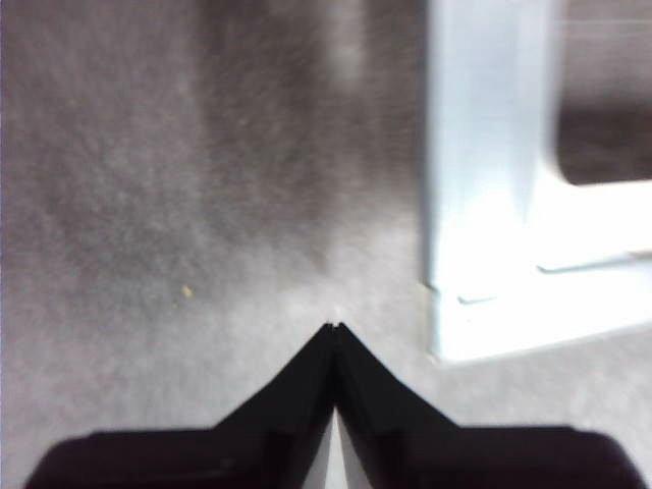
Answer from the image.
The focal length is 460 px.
Checking: how far is pixel x=118, y=289 from my camera right now?
about 13 centimeters
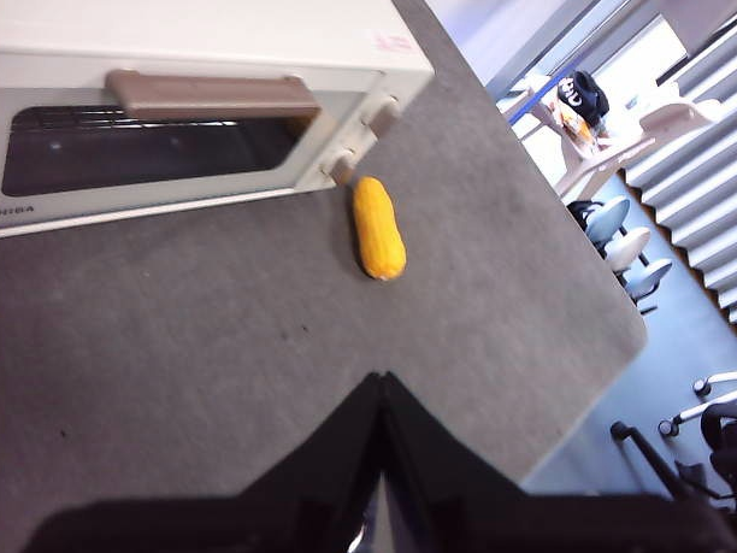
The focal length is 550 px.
Checking: how far is pixel x=428, y=168 from my camera right now?
about 78 centimeters
